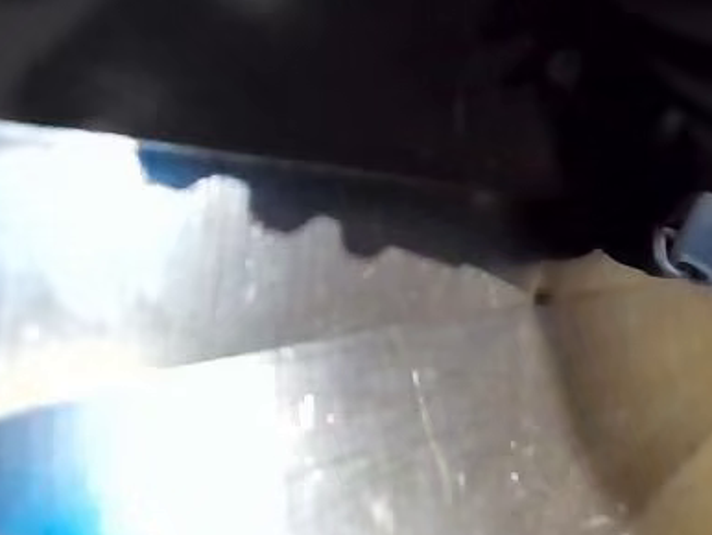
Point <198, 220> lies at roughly 0.073 metres from the camera.
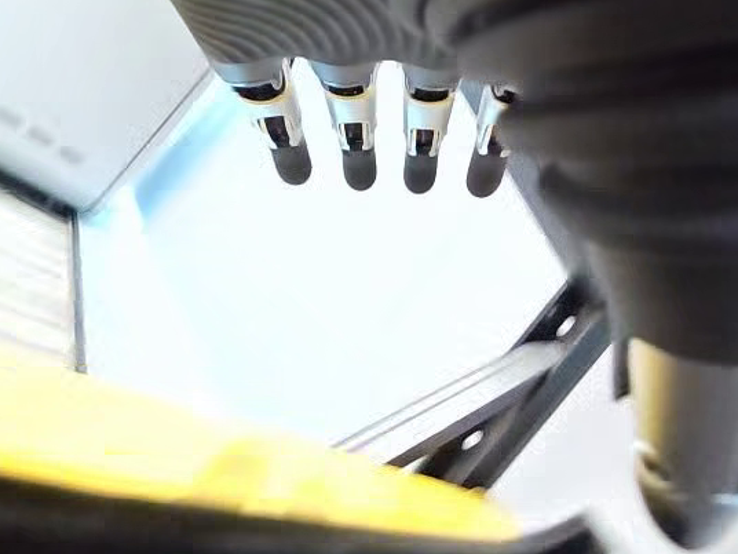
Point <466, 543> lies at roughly 0.103 metres from the camera.
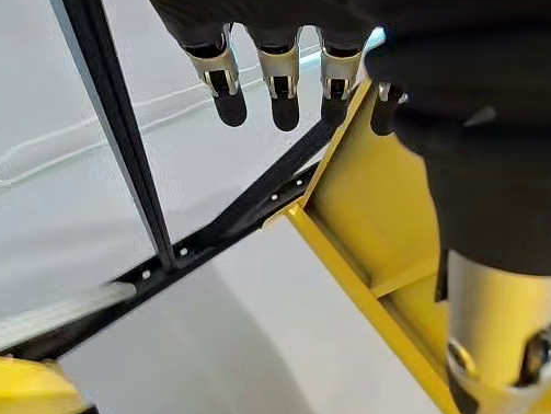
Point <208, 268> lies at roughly 0.637 metres from the camera.
